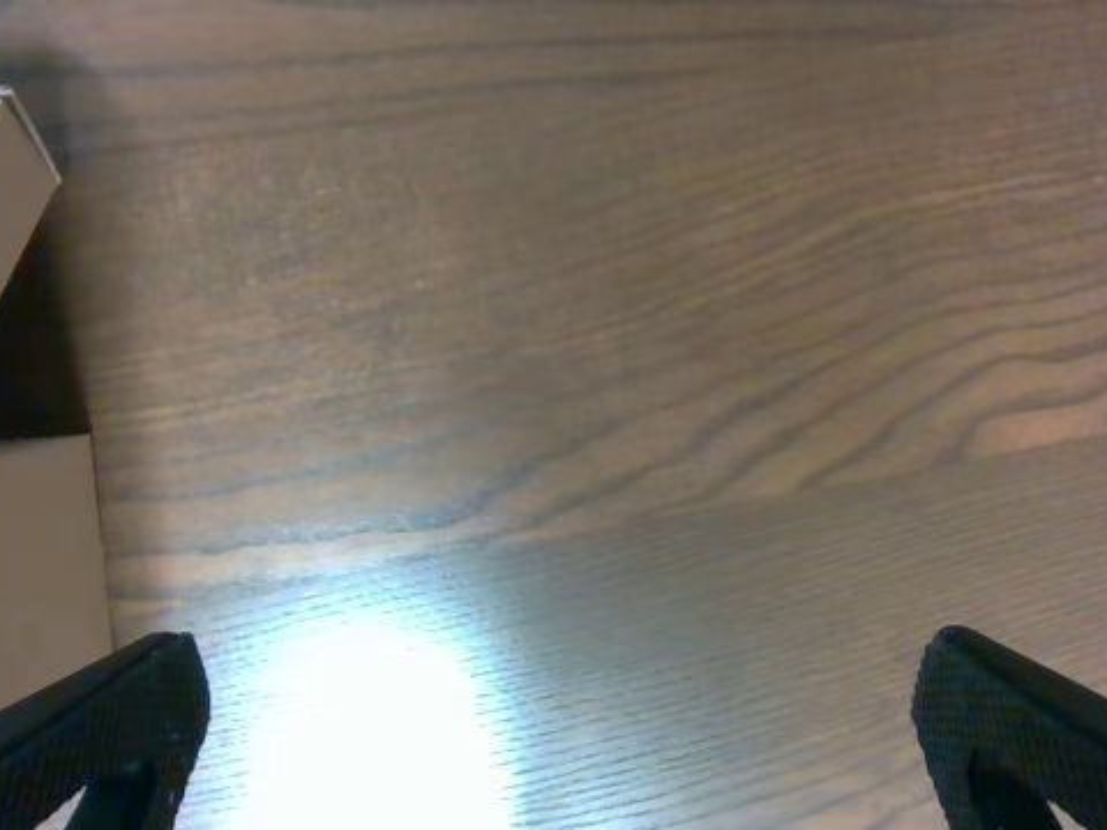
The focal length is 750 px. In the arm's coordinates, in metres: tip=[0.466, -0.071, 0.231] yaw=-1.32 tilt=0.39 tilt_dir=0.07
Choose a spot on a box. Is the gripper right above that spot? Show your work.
Box: at (17, 566)
Spot straight below the gripper: (519, 464)
Gap right in the picture: about -0.186 m
Gap up in the picture: about -0.031 m
Picture right, in the arm's axes = (cos(yaw), sin(yaw)) = (cos(-1.32), sin(-1.32)) = (0.248, -0.969)
Picture up, in the arm's axes = (-sin(yaw), cos(yaw)) = (0.969, 0.248)
Move = gap right * picture right + gap up * picture up = -0.186 * (0.248, -0.969) + (-0.031) * (0.969, 0.248) = (-0.076, 0.173) m
Target = tip + move = (0.466, -0.071) + (-0.076, 0.173) = (0.390, 0.102) m
Distance to move = sqrt((-0.076)^2 + 0.173^2) = 0.189 m
Lined up (within 0.02 m)? 0.189 >= 0.02, so no
